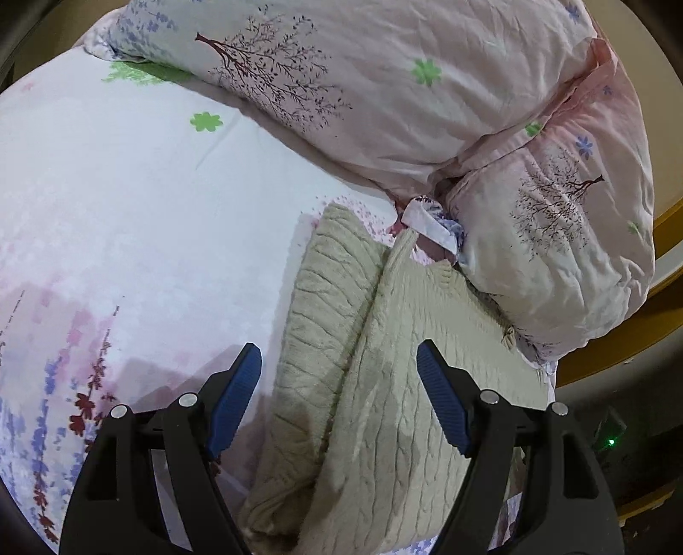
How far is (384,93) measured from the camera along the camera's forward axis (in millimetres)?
157

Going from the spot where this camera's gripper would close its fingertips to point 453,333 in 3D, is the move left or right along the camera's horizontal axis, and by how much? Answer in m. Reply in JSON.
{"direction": "right", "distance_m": 0.109}

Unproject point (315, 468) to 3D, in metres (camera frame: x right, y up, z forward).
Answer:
(-0.011, -0.082, 0.091)

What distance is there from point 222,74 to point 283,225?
146 millimetres

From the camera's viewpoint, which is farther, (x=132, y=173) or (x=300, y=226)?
(x=300, y=226)

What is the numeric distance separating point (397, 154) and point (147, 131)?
200 mm

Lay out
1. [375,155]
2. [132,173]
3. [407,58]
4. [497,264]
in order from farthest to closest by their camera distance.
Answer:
[497,264] > [375,155] > [407,58] > [132,173]

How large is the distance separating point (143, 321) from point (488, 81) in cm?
28.3

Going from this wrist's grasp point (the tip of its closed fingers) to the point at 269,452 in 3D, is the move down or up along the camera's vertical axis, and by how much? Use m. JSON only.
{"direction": "down", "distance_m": 0.039}

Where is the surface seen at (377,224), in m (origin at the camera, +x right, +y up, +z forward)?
(0.033, 0.049, 0.237)

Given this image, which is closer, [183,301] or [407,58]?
[183,301]

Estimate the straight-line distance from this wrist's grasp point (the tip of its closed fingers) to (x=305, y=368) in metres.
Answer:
0.022

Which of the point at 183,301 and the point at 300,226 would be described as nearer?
the point at 183,301

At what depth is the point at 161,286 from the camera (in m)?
0.100

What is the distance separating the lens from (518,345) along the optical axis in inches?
15.33

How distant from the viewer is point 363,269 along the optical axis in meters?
0.155

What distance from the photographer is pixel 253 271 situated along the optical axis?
0.136 metres

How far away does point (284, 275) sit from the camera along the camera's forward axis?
148mm

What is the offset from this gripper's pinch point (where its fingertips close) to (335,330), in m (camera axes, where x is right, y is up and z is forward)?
(-0.003, 0.008, 0.002)

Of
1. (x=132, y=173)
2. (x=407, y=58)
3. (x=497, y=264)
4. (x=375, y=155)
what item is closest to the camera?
(x=132, y=173)

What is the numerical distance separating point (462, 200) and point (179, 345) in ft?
0.966

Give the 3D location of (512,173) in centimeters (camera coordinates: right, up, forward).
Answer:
(18.0, 10.9, 21.7)

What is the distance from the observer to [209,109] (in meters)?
0.156

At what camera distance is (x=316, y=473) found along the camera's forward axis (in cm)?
8.8

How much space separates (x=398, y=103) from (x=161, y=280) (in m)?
0.194

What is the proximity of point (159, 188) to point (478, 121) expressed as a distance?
0.256 metres

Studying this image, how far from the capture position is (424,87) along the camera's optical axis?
0.153 m
